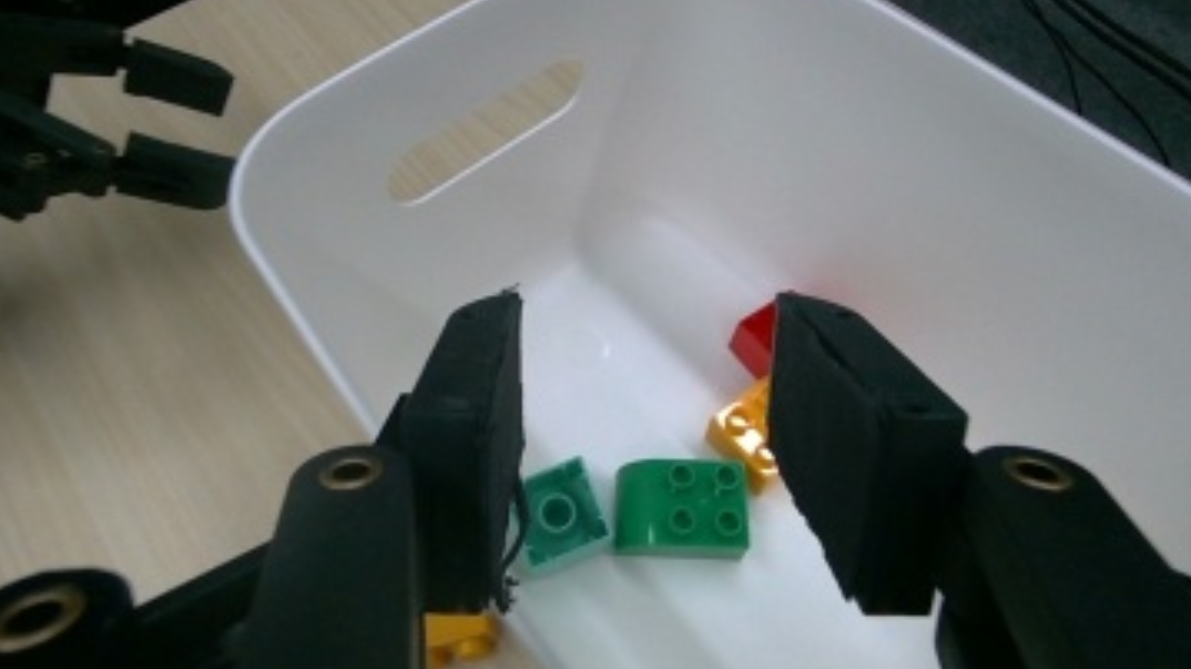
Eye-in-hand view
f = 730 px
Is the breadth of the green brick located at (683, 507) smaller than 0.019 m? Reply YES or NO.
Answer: NO
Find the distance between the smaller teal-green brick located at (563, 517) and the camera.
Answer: 26.0 cm
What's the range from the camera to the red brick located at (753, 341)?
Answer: 29.1 cm
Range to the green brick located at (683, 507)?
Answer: 25.6 cm
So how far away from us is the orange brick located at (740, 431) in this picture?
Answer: 27.2 cm
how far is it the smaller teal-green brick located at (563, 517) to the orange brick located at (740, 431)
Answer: 7.3 cm
